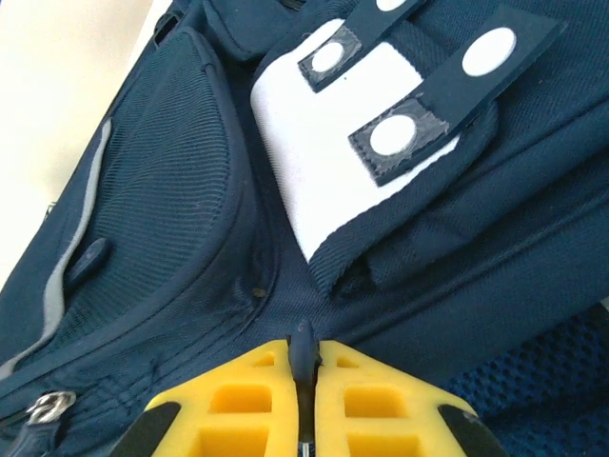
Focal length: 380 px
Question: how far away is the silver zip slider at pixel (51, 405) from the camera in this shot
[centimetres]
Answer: 14

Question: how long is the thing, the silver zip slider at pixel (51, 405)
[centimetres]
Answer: 2

